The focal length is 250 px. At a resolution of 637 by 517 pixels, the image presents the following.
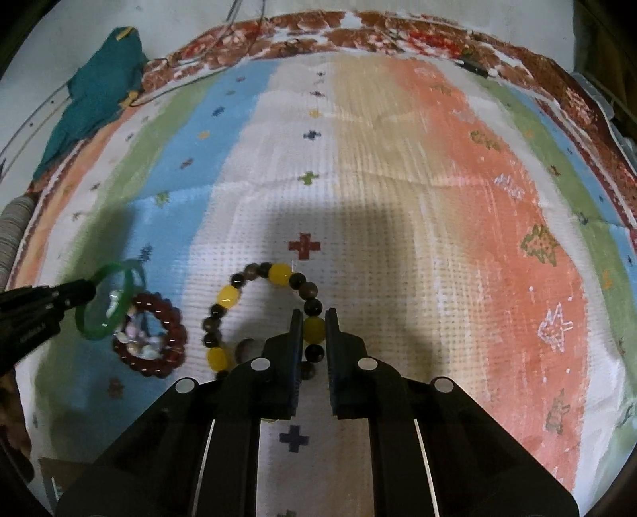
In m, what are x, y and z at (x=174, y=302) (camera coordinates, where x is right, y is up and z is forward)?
(-0.098, -0.029, 0.145)

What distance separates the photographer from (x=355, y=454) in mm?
95

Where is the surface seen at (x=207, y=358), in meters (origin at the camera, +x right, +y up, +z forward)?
(-0.066, -0.058, 0.126)

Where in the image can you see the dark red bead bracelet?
(174, 334)

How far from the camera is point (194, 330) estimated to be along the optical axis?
135 millimetres

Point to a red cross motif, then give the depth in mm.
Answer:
[304, 245], 153 mm

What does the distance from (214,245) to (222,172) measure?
8.1 centimetres

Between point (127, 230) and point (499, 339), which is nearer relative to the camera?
point (499, 339)

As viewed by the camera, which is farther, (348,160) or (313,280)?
(348,160)

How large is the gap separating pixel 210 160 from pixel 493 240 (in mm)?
260

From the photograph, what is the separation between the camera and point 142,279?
0.157 meters

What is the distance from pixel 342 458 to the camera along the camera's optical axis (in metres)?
0.095

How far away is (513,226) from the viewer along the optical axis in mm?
149

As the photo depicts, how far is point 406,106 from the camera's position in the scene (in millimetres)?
238

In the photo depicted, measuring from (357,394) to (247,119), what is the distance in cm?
29.1

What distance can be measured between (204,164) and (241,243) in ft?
0.385

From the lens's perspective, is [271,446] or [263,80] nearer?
[271,446]

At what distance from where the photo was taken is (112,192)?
22.1cm

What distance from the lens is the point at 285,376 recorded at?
72mm
